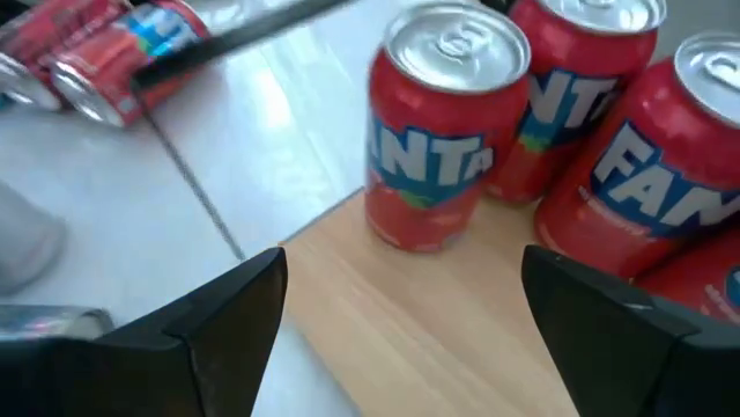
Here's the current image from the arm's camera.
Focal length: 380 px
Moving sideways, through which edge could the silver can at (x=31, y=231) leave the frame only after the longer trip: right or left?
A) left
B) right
B)
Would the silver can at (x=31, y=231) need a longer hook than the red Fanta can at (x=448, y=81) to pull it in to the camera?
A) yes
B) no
A)
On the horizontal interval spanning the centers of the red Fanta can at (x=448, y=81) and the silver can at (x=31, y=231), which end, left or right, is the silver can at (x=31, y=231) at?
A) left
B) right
A)
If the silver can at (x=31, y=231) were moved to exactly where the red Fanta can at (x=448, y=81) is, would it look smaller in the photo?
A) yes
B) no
B)
